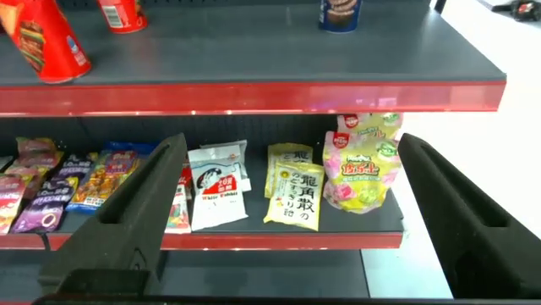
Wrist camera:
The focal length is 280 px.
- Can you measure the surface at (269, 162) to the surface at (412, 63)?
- 19.2 in
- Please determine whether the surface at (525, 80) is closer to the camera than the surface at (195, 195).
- no
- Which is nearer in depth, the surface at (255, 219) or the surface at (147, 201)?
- the surface at (147, 201)
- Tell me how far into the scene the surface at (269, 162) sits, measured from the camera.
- 31.5 in
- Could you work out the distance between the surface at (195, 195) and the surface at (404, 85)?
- 21.5 in
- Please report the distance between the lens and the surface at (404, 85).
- 13.9 in
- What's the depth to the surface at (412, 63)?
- 15.0 in
